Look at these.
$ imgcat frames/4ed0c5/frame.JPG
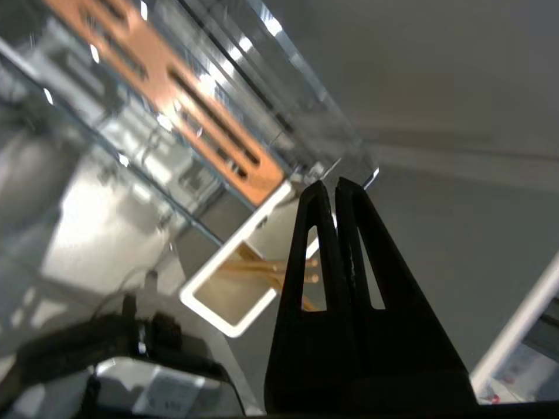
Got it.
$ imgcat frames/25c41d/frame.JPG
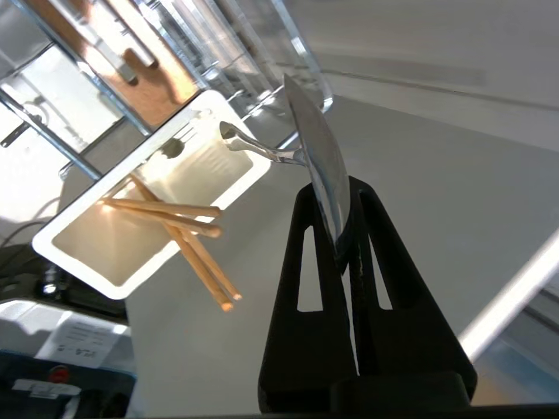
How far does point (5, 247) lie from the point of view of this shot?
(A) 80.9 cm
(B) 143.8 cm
(A)
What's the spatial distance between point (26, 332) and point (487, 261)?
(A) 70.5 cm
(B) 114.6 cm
(A)
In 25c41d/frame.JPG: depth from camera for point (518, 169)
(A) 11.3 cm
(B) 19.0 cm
(B)
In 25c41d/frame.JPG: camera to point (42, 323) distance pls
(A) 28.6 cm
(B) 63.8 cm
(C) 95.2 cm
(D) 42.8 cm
(B)
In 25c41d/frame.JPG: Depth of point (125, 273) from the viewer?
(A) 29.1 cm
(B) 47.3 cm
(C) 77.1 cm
(A)
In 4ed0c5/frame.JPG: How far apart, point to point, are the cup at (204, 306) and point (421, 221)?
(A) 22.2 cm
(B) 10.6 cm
(A)
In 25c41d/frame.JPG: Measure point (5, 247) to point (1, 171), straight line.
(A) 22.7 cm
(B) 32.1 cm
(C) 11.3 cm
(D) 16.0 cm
(D)
